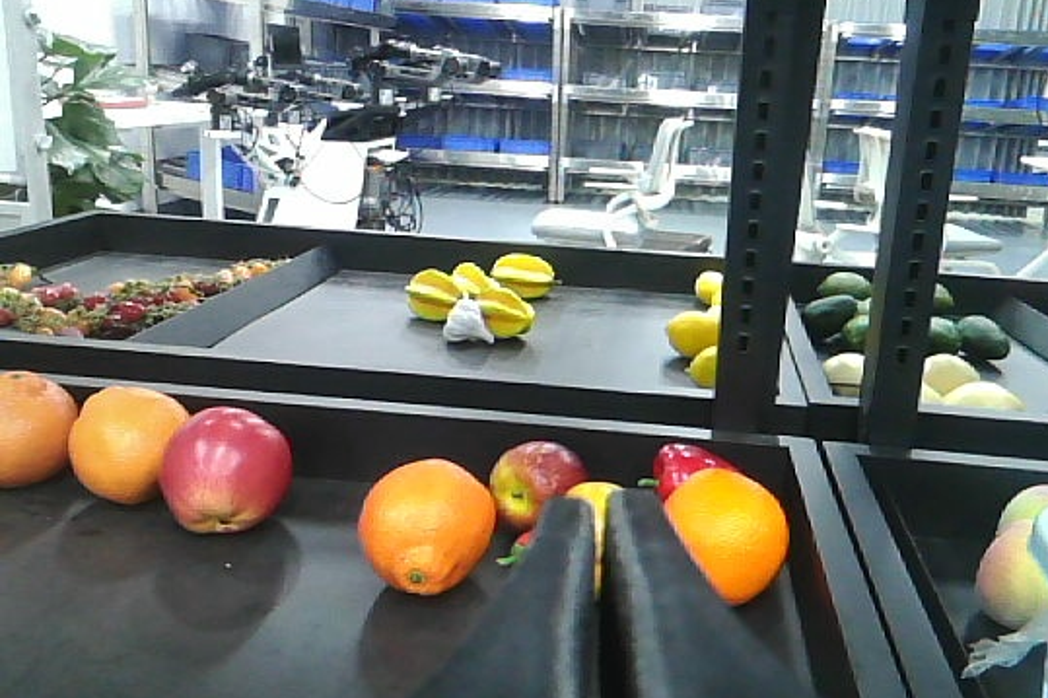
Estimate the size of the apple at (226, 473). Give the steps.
True size ≈ 9.4 cm
Opposite edges: (226, 407), (226, 531)
Size in pixels = 531 - 407 = 124 px
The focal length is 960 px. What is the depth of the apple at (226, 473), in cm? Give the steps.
Distance from the camera = focal length * true size / size in pixels = 960 * 9.4 / 124 = 72.8 cm
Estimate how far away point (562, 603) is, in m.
0.09
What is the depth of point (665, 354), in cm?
128.2
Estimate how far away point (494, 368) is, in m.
1.19
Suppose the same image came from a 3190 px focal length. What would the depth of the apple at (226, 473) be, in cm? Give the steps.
Distance from the camera = focal length * true size / size in pixels = 3190 * 9.4 / 124 = 241.8 cm
